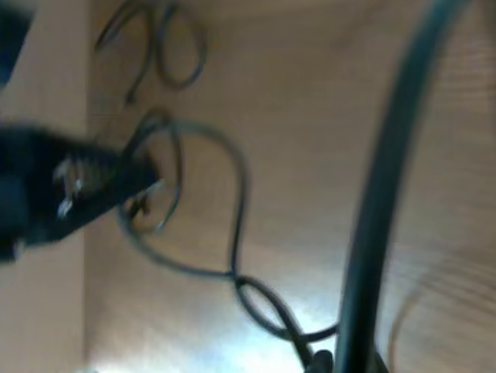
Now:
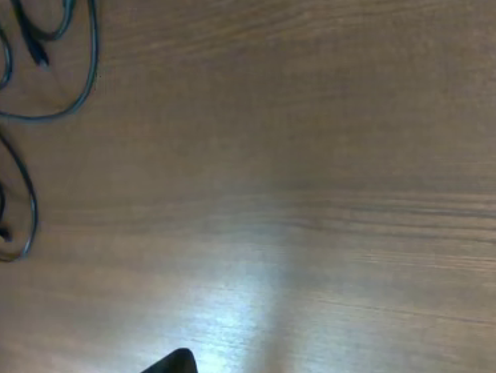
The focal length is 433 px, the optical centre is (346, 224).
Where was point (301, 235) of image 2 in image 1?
[427, 296]
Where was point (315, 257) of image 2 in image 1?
[435, 322]
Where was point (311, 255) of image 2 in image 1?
[432, 319]
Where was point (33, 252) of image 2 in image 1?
[164, 231]
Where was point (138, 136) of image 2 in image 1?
[294, 159]
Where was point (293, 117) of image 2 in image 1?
[453, 184]
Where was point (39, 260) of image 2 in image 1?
[165, 240]
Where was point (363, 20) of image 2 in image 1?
out of view
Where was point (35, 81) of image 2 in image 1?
[216, 89]
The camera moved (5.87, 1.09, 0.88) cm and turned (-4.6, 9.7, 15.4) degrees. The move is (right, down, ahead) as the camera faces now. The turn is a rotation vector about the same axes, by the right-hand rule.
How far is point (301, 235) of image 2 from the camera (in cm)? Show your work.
In image 1: (427, 296)
Lens distortion: small
Corrected for the turn = (427, 296) rotated by (4.6, -9.7, -15.4) degrees = (364, 246)
Parallax in x = 364 − 301 = 63 px
Pixels from centre = 364 − 346 = 18 px
Depth = (focal length × move right − pixels from centre × move ahead) / parallax = (433 × 5.87 − 18 × 0.88) / 63 = (2541.71 − 15.84) / 63 = 2525.87 / 63 = 40.1 cm
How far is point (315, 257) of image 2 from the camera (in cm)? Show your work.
In image 1: (435, 322)
Lens distortion: small
Corrected for the turn = (435, 322) rotated by (4.6, -9.7, -15.4) degrees = (378, 268)
Parallax in x = 378 − 315 = 63 px
Pixels from centre = 378 − 346 = 32 px
Depth = (focal length × move right − pixels from centre × move ahead) / parallax = (433 × 5.87 − 32 × 0.88) / 63 = (2541.71 − 28.16) / 63 = 2513.55 / 63 = 39.9 cm
